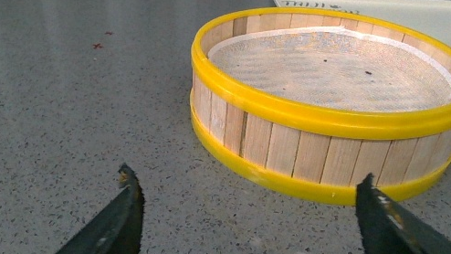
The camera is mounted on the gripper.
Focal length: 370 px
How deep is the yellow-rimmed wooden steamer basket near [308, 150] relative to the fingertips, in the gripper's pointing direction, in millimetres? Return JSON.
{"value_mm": 101}

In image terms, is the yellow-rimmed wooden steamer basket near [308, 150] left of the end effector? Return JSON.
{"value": false}

